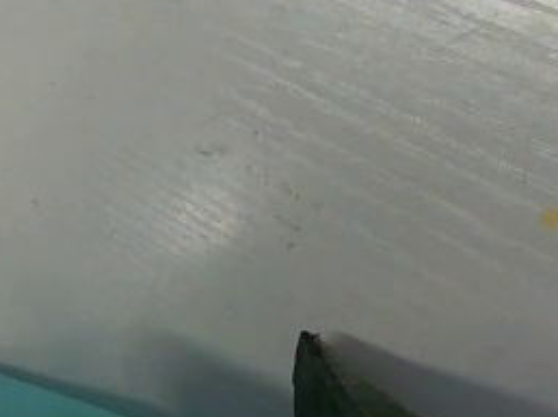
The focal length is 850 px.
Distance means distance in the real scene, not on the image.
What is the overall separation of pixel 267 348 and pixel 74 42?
0.241 ft

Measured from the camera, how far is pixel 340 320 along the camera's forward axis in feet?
0.480

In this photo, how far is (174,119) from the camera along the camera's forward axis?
0.526 feet

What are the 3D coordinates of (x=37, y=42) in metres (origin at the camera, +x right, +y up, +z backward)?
(-0.051, 0.035, -0.176)

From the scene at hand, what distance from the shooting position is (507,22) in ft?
0.421

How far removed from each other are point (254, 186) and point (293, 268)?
1.6 cm

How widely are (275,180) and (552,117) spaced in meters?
0.046

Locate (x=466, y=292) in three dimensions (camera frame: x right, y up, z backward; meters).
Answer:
(0.028, -0.013, -0.135)

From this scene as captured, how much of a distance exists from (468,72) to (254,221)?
4.5 cm

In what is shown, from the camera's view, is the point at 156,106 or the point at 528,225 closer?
the point at 528,225

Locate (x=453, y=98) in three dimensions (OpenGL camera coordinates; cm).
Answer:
(2.6, 1.6, -13.3)

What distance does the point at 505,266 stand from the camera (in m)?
0.131

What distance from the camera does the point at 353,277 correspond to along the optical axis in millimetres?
144

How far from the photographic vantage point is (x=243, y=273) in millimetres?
155

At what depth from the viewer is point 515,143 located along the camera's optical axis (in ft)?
0.424

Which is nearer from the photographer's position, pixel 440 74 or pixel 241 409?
pixel 440 74

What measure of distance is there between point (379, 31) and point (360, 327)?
0.048m

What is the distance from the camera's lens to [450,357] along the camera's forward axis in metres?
0.137

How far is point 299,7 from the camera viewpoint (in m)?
0.145

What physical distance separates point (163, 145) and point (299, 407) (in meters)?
0.056
